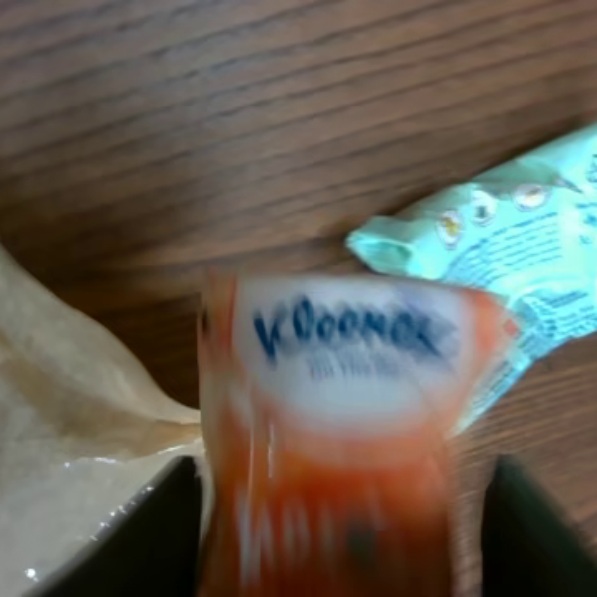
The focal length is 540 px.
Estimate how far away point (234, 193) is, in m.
0.175
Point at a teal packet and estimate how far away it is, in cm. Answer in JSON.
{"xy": [536, 232], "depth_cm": 17.9}
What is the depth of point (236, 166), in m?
0.173
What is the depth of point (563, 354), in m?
0.230
